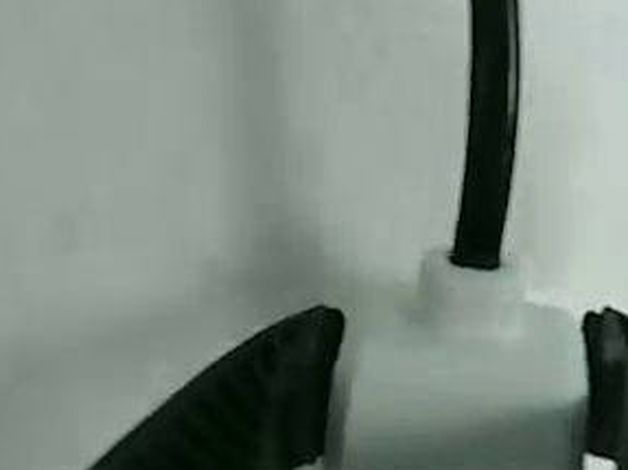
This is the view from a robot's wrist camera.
Query: how much farther is pixel (169,31) compared to the smooth white two-prong plug at (462,451)
A) 0.06 m
B) 0.03 m
C) 0.02 m
D) 0.01 m
Result: B
Query: how much farther is pixel (390,217) compared to pixel (230,409)
A) 0.05 m
B) 0.04 m
C) 0.07 m
D) 0.10 m
Result: B
Query: how much farther is pixel (375,156) compared to pixel (526,396)
A) 0.02 m
B) 0.04 m
C) 0.08 m
Result: B
Query: Camera distance of pixel (145,156)?
A) 0.07 m
B) 0.04 m
C) 0.15 m
Result: C
Query: What is the depth value of pixel (7,145)?
A) 0.15 m
B) 0.24 m
C) 0.09 m
Result: A
Query: How far is it from pixel (390,217) over to pixel (526,396)?
A) 0.02 m
B) 0.04 m
C) 0.03 m
D) 0.01 m
Result: B
